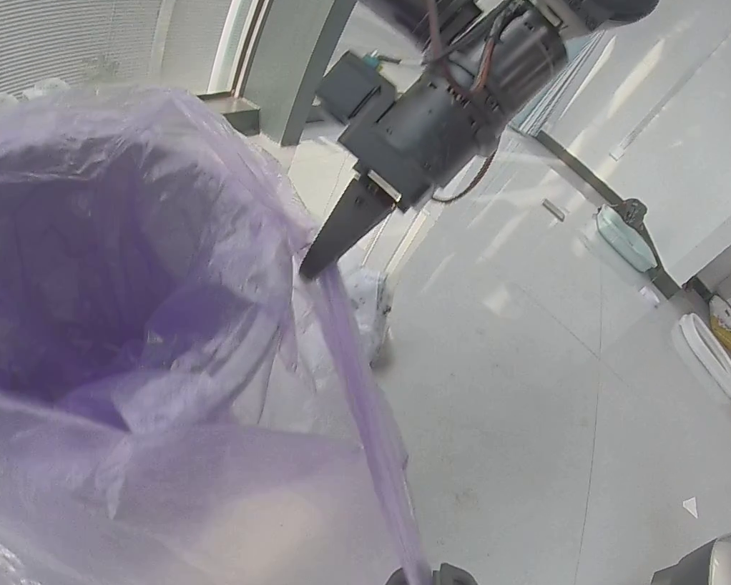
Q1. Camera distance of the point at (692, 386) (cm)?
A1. Along the camera's viewing axis, the point at (692, 386) is 104.7 cm out.

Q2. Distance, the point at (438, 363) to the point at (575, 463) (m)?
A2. A string stretched from the point at (438, 363) to the point at (575, 463) would measure 0.292 m.

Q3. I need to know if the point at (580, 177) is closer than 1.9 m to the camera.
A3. no

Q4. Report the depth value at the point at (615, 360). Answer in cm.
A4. The depth of the point at (615, 360) is 83.4 cm.

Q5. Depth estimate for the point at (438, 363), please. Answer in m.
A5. The z-distance from the camera to the point at (438, 363) is 0.528 m.

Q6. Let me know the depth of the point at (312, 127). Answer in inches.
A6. The point at (312, 127) appears at a camera distance of 37.2 in.

